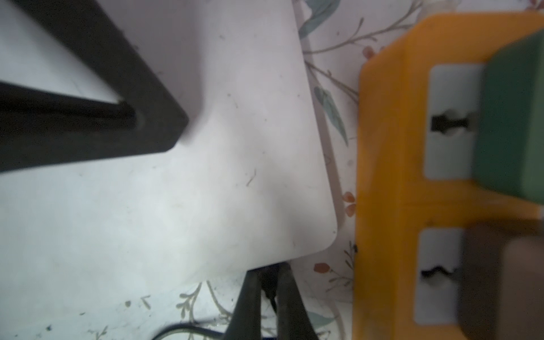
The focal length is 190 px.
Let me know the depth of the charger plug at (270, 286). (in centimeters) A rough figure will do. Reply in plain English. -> I'd estimate 10 cm.
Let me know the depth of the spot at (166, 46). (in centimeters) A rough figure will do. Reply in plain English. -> I'd estimate 7 cm.
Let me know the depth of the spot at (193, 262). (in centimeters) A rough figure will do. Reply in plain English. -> I'd estimate 8 cm.
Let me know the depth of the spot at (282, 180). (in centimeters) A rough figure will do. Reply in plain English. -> I'd estimate 8 cm.
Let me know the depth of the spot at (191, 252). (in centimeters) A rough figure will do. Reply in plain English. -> I'd estimate 8 cm.
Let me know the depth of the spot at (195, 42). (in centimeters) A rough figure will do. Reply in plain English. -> I'd estimate 7 cm.
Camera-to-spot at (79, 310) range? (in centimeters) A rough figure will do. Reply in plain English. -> Depth: 9 cm.
